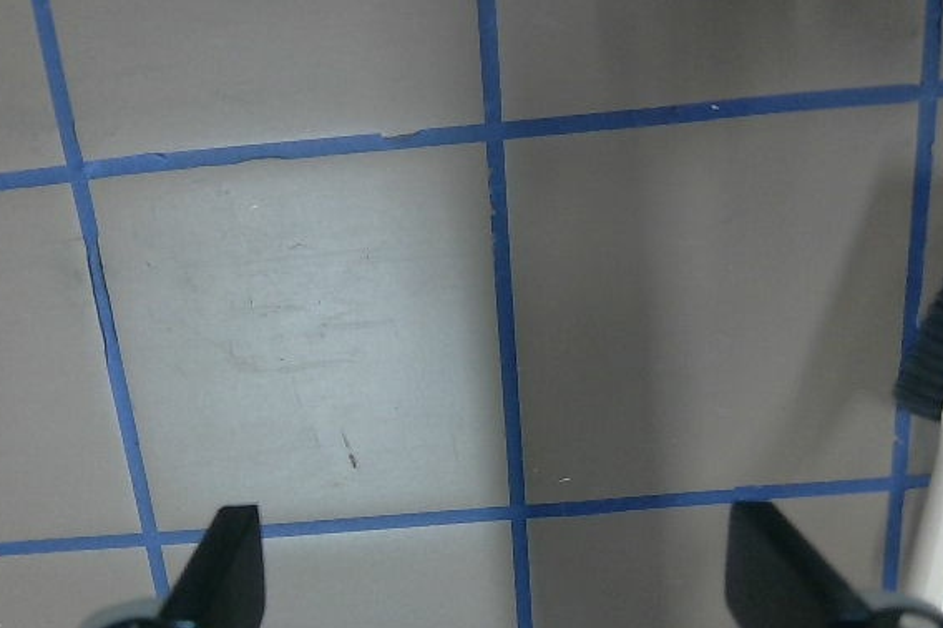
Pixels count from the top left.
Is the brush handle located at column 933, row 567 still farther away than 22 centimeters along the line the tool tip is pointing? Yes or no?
Yes
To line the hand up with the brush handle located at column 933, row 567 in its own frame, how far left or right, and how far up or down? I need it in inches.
11 inches right / 7 inches down
